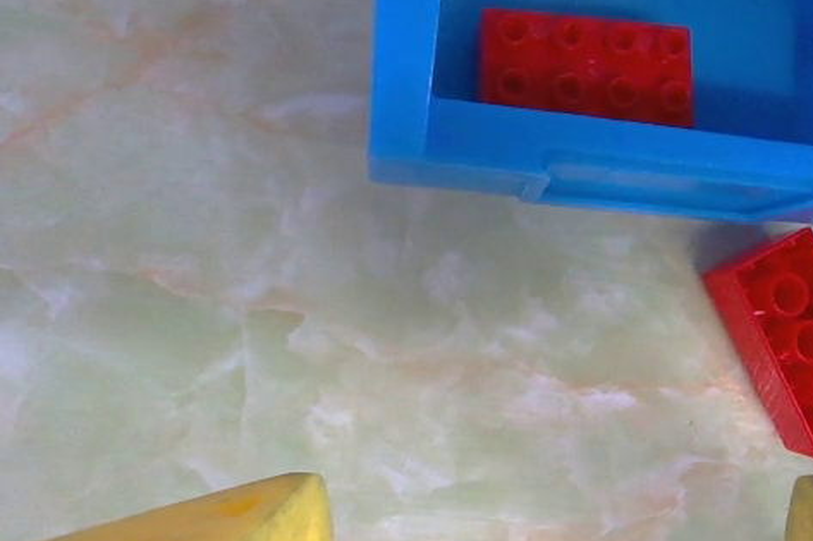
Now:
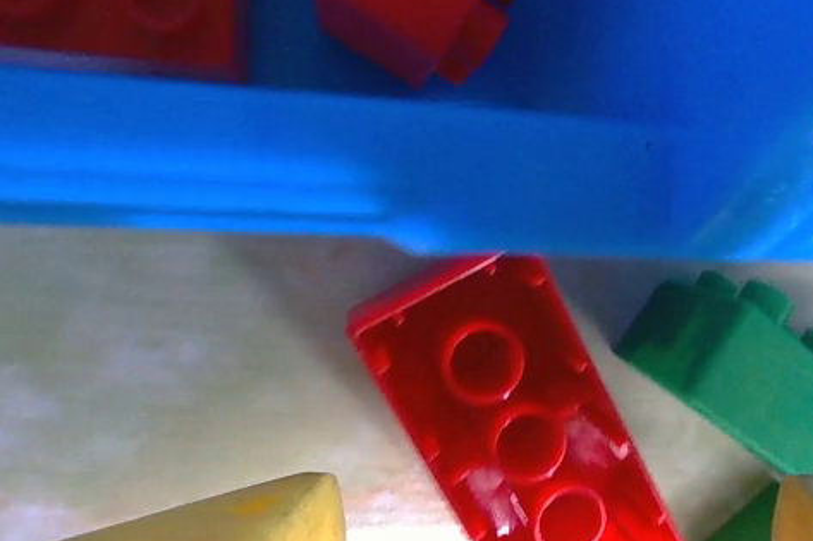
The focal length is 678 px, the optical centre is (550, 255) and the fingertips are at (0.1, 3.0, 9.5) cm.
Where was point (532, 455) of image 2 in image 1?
out of view
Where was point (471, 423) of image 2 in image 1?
[784, 327]
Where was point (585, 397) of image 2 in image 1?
out of view
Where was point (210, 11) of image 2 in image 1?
[691, 102]
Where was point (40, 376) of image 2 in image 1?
[549, 305]
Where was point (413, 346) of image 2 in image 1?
[756, 282]
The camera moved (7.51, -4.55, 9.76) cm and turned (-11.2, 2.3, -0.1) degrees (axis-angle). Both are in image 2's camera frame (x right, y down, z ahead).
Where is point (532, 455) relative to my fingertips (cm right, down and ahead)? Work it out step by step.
Same point in image 1: out of view, so can't triangulate
Depth ≈ 11.3 cm
Right of the camera = (x − centre x) × depth / focal length = (532 − 550) × 11.3 / 678 = -0.3 cm
Down from the camera = (y − centre y) × depth / focal length = (455 − 255) × 11.3 / 678 = 3.3 cm
From the fingertips = (right, down, depth) − fingertips = (-0.3, 3.3, 11.3) − (0.1, 3.0, 9.5) = (-0.4, 0.3, 1.8) cm
Is that point where the fingertips would close? maybe
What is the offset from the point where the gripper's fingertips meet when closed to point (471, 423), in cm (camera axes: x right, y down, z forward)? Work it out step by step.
Same point in image 1: (784, 327)
Lens distortion: small
Corrected for the turn = (784, 327) rotated by (11.2, -2.3, 0.1) degrees = (754, 194)
Disparity in x = 754 − 471 = 283 px
Pixels from centre = 754 − 550 = 204 px
Depth = (focal length × move right − pixels from centre × move ahead) / disparity = (678 × 7.51 − 204 × 9.76) / 283 = (5091.78 − 1991.04) / 283 = 3100.74 / 283 = 11.0 cm
Right of the camera = (x − centre x) × depth / focal length = (471 − 550) × 11.0 / 678 = -1.3 cm
Down from the camera = (y − centre y) × depth / focal length = (423 − 255) × 11.0 / 678 = 2.7 cm
From the fingertips = (right, down, depth) − fingertips = (-1.3, 2.7, 11.0) − (0.1, 3.0, 9.5) = (-1.4, -0.3, 1.5) cm
Is that point where the fingertips would close? maybe
